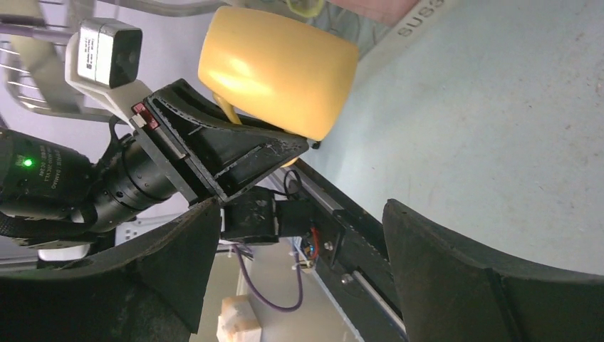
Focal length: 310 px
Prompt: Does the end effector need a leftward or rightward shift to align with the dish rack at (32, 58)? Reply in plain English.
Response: For alignment with the dish rack at (32, 58), the direction of travel is left.

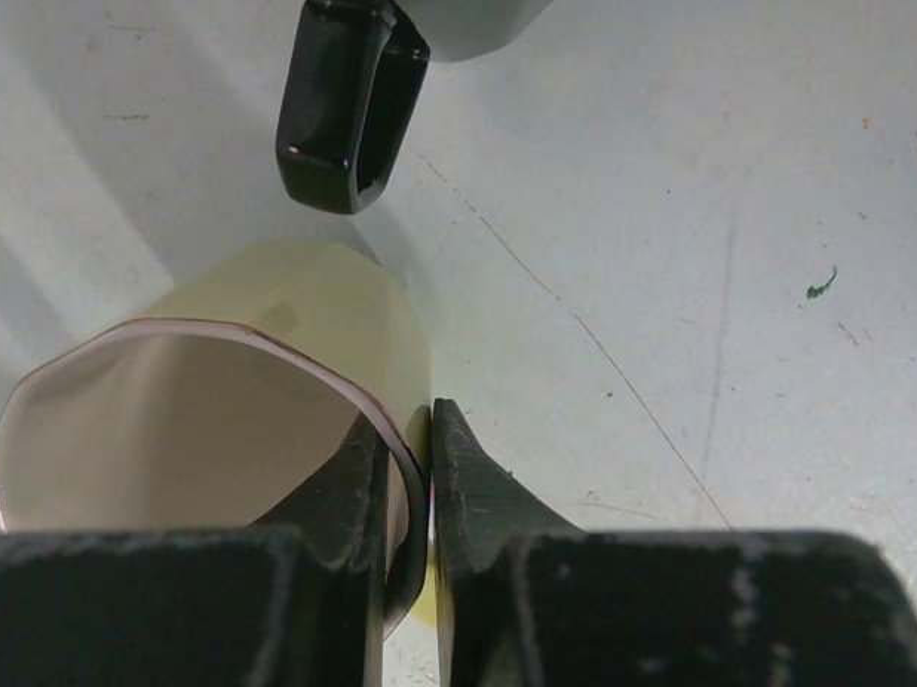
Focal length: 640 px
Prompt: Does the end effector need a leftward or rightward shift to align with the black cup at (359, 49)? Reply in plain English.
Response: For alignment with the black cup at (359, 49), the direction of travel is left.

